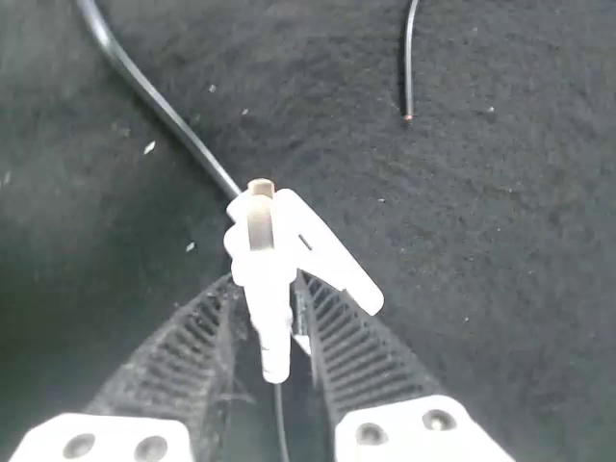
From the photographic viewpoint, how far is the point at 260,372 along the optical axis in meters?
0.146

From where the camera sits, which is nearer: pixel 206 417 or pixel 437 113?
pixel 206 417

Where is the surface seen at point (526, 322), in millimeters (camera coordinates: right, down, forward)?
(82, 36, 162)

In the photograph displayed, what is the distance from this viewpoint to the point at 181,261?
0.147 metres

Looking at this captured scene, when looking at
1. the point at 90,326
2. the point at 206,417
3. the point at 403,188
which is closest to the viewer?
the point at 206,417

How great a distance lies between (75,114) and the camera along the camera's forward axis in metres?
0.148

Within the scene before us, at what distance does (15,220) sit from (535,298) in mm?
183

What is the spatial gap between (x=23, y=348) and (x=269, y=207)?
95 mm

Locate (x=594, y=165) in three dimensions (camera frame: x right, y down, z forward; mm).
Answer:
(116, -24, 175)

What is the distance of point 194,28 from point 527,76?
0.130m

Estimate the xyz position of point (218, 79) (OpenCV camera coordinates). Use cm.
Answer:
(-3.0, -5.2, 15.7)

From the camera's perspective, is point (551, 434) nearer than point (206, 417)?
No

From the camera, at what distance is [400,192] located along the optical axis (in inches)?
6.35

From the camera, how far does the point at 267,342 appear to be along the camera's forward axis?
4.78 inches

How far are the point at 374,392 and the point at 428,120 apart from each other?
0.374 feet

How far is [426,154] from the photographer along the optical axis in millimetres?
165

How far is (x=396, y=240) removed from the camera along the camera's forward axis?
15.9 centimetres

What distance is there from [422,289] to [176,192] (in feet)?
0.306

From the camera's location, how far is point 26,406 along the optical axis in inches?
5.32

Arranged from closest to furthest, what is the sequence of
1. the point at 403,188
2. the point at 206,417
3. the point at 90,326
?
the point at 206,417 < the point at 90,326 < the point at 403,188

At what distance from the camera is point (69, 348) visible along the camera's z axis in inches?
5.48

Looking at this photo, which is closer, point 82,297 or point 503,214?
point 82,297

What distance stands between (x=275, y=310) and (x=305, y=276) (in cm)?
1.2
